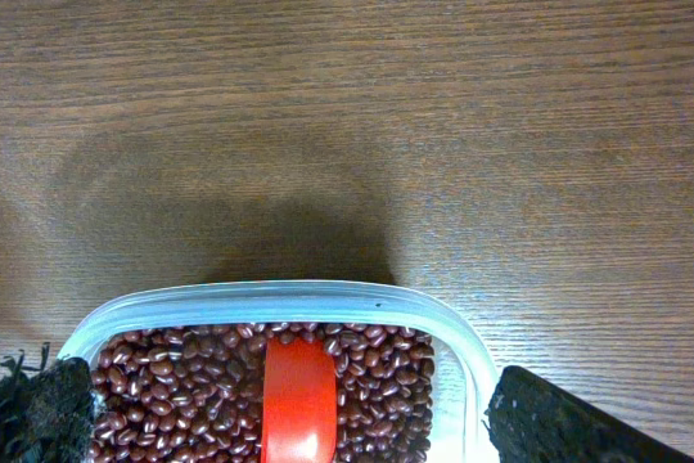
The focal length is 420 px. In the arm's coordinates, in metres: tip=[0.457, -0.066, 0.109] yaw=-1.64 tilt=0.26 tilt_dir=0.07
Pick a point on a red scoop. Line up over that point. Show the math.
Red scoop: at (300, 378)
Spot straight below the gripper: (303, 312)
Gap right in the picture ≈ -0.002 m
Gap up in the picture ≈ -0.034 m
Picture right, in the arm's axes = (cos(yaw), sin(yaw)) = (cos(-1.64), sin(-1.64)) = (-0.069, -0.998)
Picture up, in the arm's axes = (-sin(yaw), cos(yaw)) = (0.998, -0.069)
Move = gap right * picture right + gap up * picture up = -0.002 * (-0.069, -0.998) + (-0.034) * (0.998, -0.069) = (-0.034, 0.004) m
New position = tip + move = (0.457, -0.066) + (-0.034, 0.004) = (0.423, -0.062) m
Length of the move = sqrt((-0.034)^2 + 0.004^2) = 0.034 m
Lined up before moving (within 0.02 m)? 0.034 >= 0.02, so no
